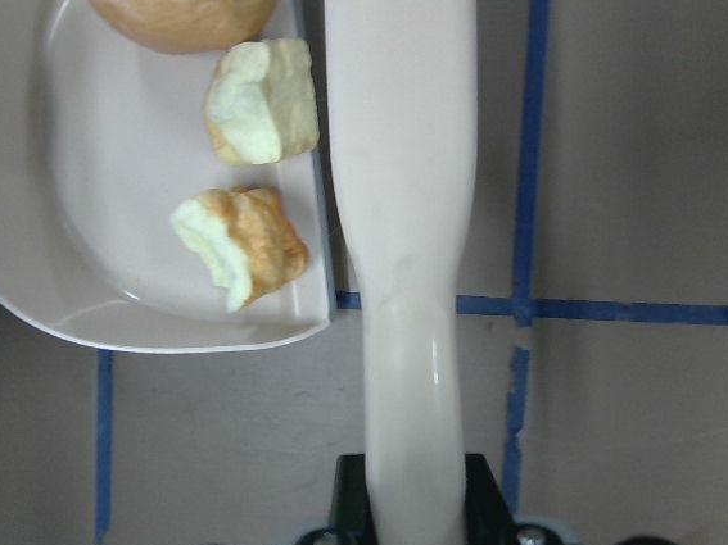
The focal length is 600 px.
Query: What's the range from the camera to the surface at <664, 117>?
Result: around 0.299 meters
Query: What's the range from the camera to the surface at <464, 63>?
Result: around 0.144 meters
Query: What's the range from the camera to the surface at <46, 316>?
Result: around 0.328 meters
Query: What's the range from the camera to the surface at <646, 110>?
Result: around 0.300 meters
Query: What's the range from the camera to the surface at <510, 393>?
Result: around 0.317 meters
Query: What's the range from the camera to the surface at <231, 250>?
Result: around 0.294 meters
